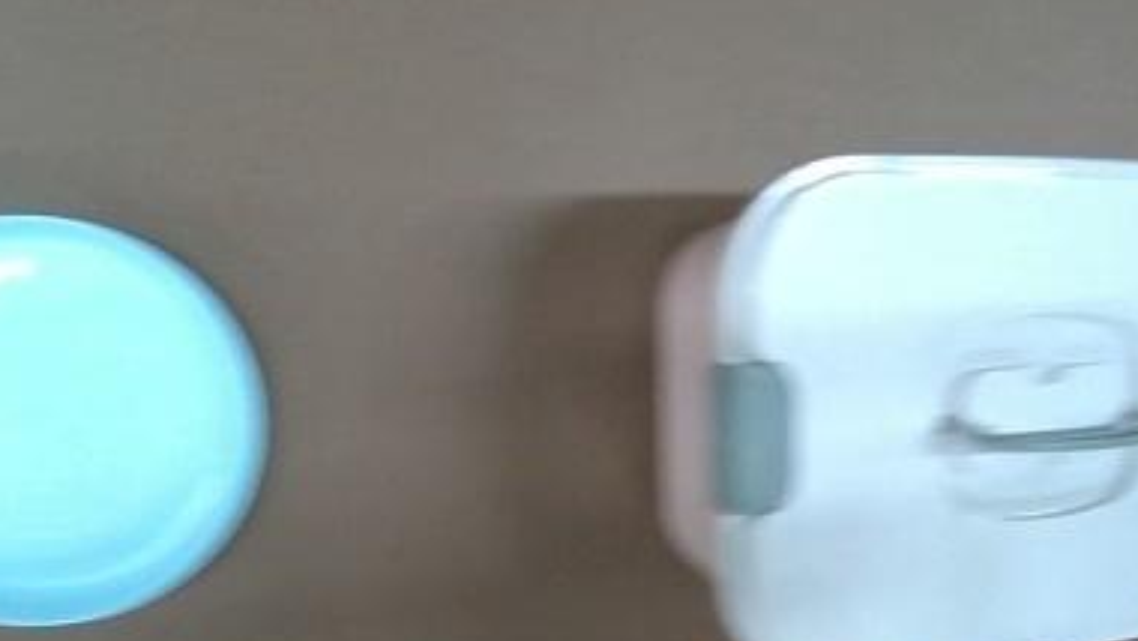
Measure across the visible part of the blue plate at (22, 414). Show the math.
Actual size: about 18.5 cm
Edges: (25, 217), (25, 624)
Size in the image = 624 - 217 = 407 px
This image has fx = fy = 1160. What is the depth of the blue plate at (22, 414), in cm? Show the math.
Distance = focal length * actual size / size in the image = 1160 * 18.5 / 407 = 52.7 cm
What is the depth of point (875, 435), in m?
0.519
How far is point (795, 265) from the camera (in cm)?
49.1
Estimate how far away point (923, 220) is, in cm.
50.9
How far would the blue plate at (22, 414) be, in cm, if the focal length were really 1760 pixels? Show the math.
Distance = focal length * actual size / size in the image = 1760 * 18.5 / 407 = 80.0 cm
